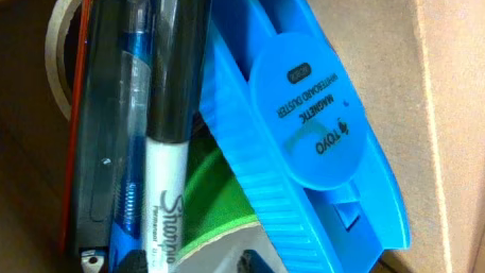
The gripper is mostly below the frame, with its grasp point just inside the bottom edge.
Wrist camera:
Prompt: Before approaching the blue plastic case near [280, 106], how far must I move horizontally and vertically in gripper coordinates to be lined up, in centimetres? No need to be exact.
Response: right 3 centimetres and up 4 centimetres

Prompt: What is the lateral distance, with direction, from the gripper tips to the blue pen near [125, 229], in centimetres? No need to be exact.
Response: left 2 centimetres

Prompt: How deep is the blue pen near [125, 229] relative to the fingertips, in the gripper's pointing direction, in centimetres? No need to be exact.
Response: 2 centimetres

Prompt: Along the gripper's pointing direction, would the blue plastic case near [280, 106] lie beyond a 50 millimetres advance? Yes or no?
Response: no

